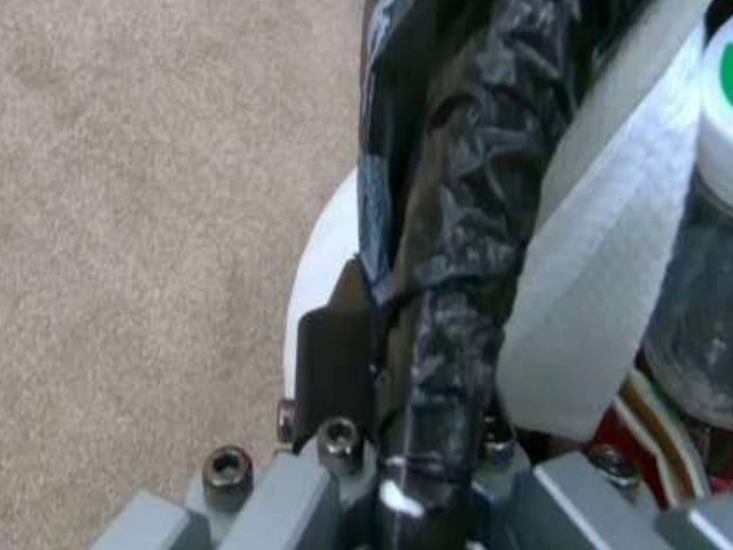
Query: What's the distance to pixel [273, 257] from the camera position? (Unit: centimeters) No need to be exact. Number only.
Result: 57
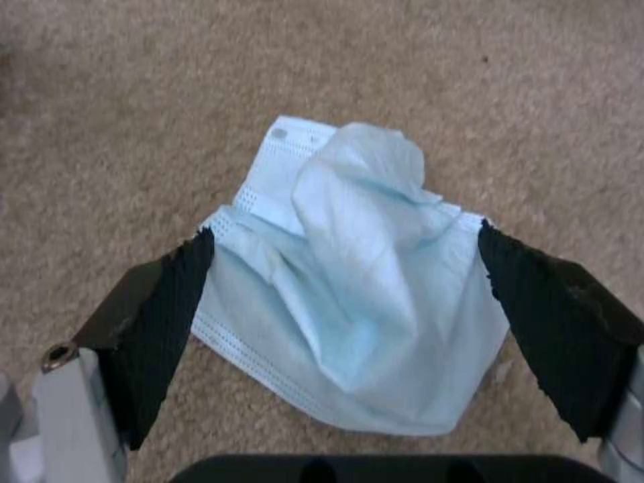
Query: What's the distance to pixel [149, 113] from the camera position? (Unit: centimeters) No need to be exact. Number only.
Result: 16
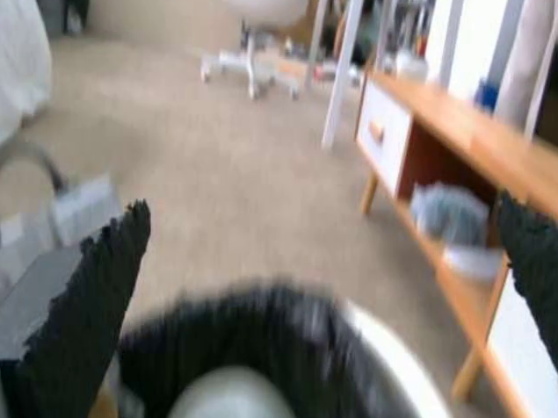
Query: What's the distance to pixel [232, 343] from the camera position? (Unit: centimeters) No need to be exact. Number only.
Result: 30
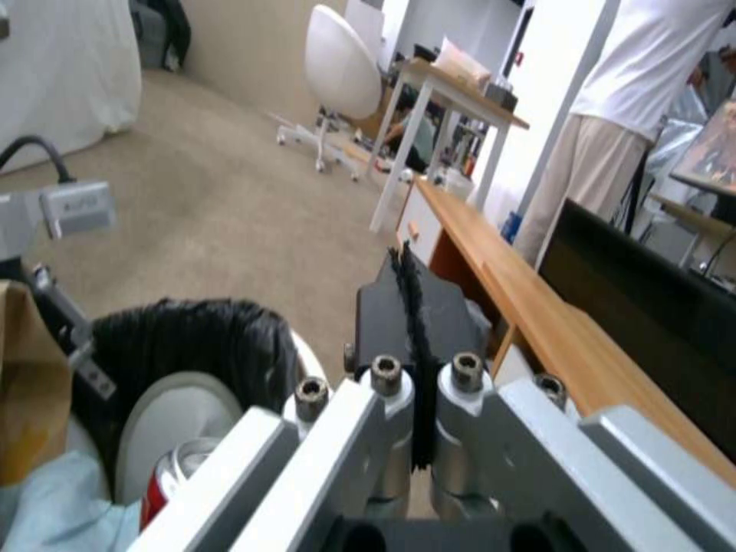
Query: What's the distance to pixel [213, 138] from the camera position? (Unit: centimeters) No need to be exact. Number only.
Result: 224
